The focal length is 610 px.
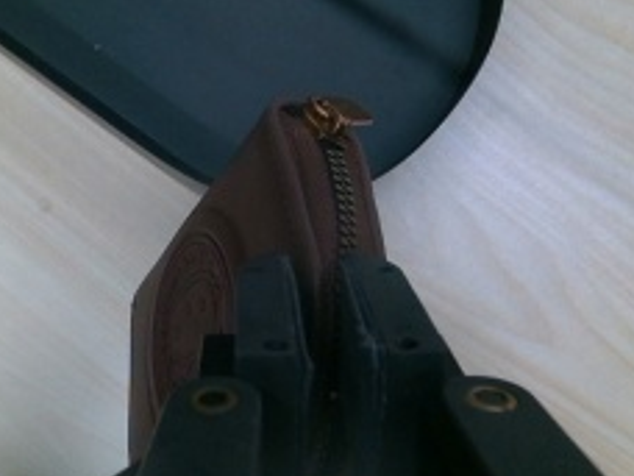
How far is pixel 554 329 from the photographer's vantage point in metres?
0.252

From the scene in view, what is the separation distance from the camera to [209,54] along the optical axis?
24.6 cm

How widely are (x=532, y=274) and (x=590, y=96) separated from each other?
0.235ft

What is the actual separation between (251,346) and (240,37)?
0.192 metres

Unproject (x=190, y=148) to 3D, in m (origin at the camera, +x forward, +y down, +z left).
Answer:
(0.250, -0.037, 0.053)

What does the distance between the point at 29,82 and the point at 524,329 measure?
0.760 ft

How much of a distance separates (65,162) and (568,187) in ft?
0.679

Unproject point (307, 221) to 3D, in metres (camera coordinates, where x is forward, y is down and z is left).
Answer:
(0.119, -0.003, 0.002)

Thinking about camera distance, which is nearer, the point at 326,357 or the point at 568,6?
the point at 326,357

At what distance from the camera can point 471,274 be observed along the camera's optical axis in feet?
0.826

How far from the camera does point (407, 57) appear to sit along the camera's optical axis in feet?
0.798

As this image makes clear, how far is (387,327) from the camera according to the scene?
85 millimetres

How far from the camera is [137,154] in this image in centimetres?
25.2

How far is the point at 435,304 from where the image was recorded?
25.3cm

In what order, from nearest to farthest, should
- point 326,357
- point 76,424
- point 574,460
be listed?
point 574,460
point 326,357
point 76,424

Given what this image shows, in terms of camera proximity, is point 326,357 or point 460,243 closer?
point 326,357

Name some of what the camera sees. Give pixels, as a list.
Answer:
- brown pouch (201, 290)

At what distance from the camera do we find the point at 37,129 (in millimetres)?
253
